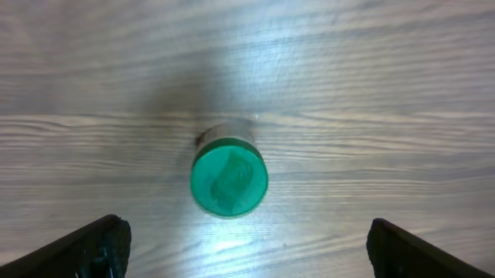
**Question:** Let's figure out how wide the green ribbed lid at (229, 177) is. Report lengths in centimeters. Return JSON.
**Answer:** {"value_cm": 6.3}

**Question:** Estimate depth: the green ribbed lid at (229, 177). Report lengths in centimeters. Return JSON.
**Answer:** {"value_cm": 20.9}

